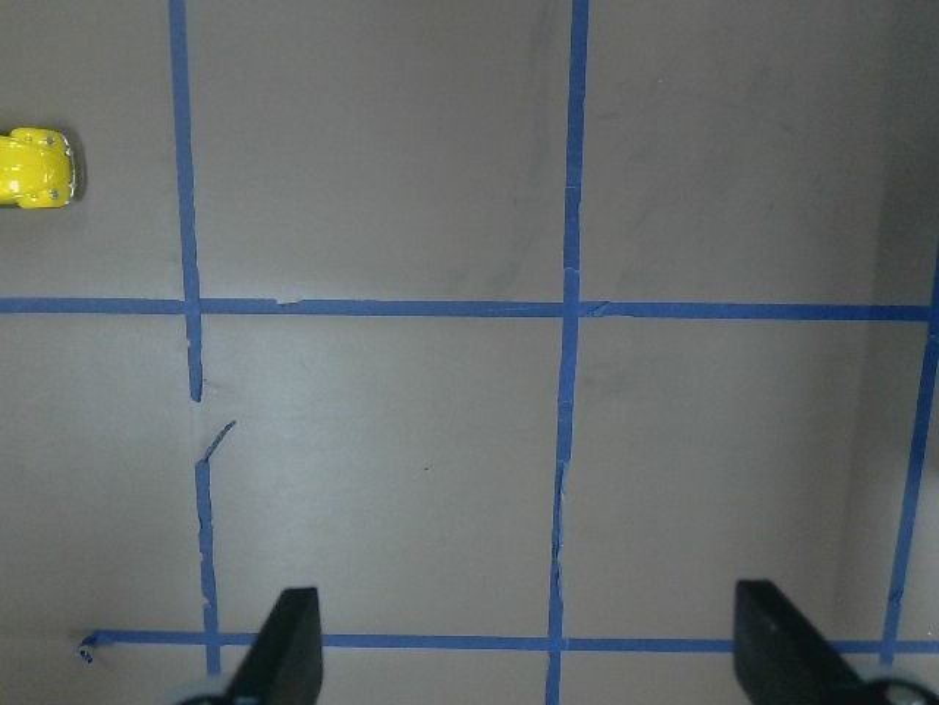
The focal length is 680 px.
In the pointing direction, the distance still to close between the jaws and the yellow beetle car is 10.3 inches.
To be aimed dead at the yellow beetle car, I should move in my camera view up.
